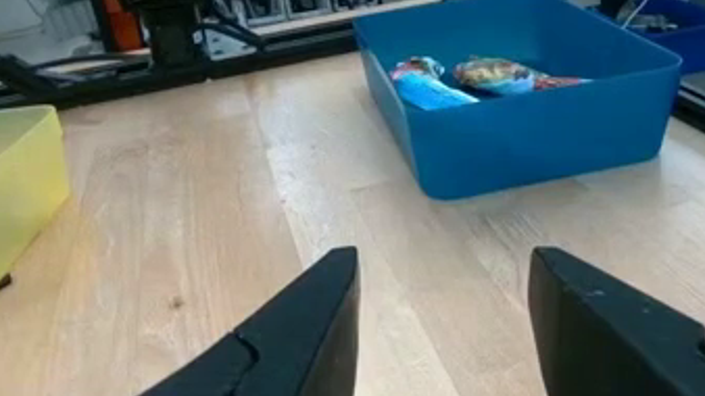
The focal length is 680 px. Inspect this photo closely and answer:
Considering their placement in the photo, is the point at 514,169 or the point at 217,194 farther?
the point at 217,194

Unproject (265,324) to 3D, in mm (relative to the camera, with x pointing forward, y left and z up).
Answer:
(78, 10, -14)

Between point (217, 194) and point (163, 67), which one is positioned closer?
point (217, 194)

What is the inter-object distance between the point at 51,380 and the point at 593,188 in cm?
33.2

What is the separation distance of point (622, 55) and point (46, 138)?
424 millimetres

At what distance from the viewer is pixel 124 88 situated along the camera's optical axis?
0.725 m

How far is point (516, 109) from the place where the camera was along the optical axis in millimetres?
418

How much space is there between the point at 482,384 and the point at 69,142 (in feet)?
1.573

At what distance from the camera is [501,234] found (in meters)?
0.407

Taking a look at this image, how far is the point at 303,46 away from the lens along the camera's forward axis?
74.0 cm

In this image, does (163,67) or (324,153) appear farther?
(163,67)

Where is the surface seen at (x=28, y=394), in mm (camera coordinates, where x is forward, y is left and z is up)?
(344, 159, -96)

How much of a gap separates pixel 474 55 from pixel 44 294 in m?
0.425

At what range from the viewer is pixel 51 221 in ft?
1.657

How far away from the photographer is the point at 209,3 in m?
0.721

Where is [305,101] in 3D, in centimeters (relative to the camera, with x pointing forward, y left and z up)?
(64.9, 4.4, 9.3)

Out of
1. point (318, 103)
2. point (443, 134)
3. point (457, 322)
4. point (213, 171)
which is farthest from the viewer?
point (318, 103)

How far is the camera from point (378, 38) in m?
0.627

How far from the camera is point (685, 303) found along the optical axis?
0.331 meters

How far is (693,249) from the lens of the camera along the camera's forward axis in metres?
0.365

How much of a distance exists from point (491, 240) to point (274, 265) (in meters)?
0.130

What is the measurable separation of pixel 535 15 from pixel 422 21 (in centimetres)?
10.8

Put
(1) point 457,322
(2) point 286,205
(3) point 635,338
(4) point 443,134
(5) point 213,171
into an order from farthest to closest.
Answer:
(5) point 213,171
(2) point 286,205
(4) point 443,134
(1) point 457,322
(3) point 635,338
